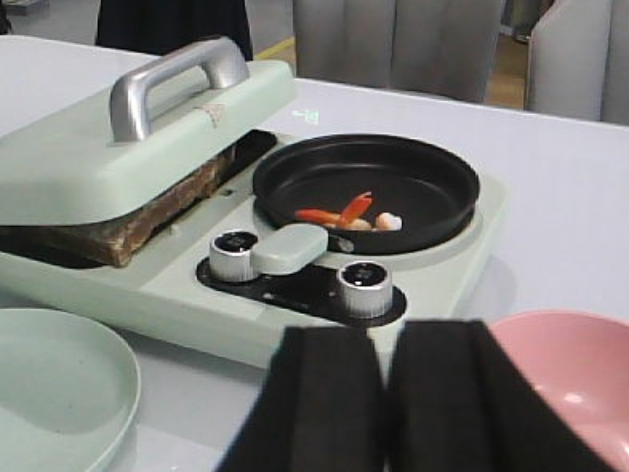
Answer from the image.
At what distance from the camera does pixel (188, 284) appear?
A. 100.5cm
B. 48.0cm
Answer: B
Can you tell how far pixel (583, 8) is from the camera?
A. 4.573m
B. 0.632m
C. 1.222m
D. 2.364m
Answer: C
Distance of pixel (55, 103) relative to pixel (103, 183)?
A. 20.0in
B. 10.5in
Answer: A
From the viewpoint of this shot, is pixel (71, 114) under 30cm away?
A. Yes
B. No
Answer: B
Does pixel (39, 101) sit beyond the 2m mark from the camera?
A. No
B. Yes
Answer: A
